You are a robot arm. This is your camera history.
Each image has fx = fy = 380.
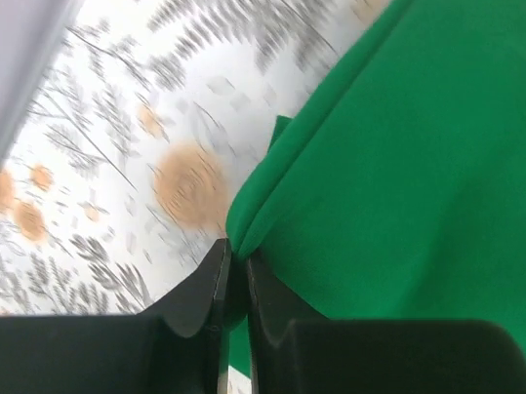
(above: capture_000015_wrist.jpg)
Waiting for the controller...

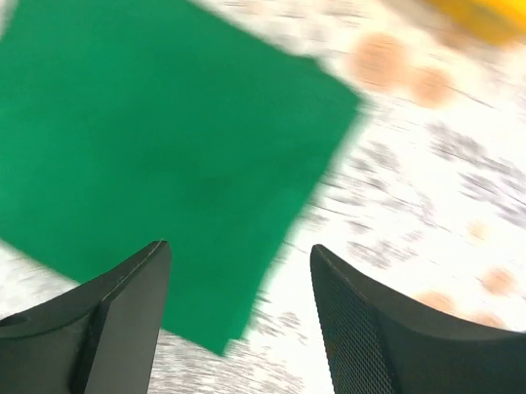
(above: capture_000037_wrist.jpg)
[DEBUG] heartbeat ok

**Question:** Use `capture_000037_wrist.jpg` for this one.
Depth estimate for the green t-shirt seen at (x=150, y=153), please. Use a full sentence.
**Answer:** In camera coordinates, the green t-shirt seen at (x=150, y=153) has a depth of 25.0 centimetres.

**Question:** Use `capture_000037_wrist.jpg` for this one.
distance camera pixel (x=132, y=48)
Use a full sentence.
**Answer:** Pixel (x=132, y=48) is at a depth of 24.3 centimetres.

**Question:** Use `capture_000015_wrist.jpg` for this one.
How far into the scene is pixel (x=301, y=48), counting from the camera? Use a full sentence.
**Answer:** Pixel (x=301, y=48) lies at roughly 16.9 centimetres from the camera.

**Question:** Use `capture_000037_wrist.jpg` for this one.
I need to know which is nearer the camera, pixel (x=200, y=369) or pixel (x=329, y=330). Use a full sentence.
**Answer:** Depth-wise, of pixel (x=200, y=369) and pixel (x=329, y=330), the nearer is pixel (x=329, y=330).

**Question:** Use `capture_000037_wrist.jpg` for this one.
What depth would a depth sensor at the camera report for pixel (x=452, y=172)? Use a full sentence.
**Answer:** Relative to the camera, pixel (x=452, y=172) sits at a depth of 27.3 centimetres.

